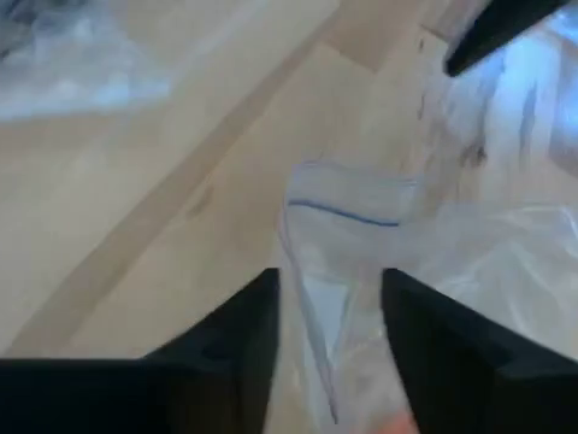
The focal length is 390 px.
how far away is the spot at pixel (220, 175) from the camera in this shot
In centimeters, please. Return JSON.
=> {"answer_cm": 19}
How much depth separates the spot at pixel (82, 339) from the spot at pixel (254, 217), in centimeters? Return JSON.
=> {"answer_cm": 4}
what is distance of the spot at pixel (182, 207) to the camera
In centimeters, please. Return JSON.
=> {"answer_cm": 17}
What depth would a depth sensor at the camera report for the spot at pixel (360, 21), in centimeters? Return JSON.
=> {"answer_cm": 28}
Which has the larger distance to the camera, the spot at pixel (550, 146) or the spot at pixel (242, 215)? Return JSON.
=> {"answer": "spot at pixel (550, 146)"}
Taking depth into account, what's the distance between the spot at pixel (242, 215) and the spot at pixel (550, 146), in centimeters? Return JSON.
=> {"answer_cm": 24}
